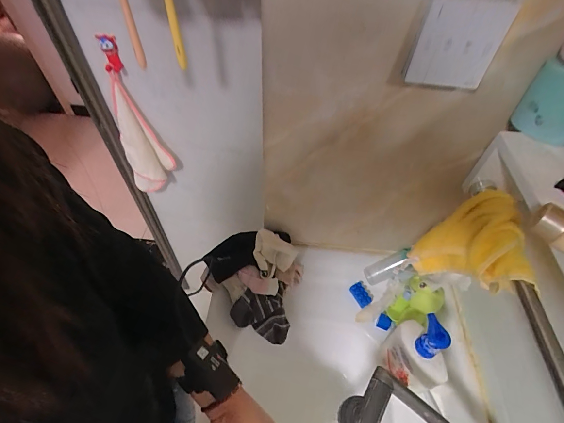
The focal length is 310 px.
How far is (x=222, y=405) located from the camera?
1.311 ft

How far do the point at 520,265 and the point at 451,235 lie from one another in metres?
0.097

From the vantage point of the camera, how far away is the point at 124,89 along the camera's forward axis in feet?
2.236

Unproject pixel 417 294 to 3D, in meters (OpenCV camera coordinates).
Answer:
(0.248, 0.153, 0.566)

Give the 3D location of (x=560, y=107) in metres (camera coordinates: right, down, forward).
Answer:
(0.302, -0.112, 0.334)

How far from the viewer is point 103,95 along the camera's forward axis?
2.289 feet

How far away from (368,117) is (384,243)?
31.7cm

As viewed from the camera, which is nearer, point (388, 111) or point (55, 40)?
point (388, 111)

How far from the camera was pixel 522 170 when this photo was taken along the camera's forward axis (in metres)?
0.343

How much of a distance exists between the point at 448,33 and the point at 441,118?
123mm

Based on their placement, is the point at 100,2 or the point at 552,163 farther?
the point at 100,2

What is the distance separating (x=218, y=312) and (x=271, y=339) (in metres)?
0.121

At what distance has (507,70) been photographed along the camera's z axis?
0.367 m

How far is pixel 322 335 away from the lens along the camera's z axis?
25.16 inches

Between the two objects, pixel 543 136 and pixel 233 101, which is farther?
pixel 233 101

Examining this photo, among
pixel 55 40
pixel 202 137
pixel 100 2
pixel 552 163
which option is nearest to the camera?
pixel 552 163

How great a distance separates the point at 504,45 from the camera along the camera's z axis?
0.342 meters

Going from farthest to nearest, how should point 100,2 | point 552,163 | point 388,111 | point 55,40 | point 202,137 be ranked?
point 202,137
point 55,40
point 100,2
point 388,111
point 552,163

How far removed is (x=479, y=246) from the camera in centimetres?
36.9

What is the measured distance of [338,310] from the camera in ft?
2.141

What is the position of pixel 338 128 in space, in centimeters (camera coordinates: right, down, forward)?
(8.6, -12.7, 47.3)

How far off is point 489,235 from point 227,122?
23.01 inches

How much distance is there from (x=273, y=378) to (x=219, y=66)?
24.72 inches
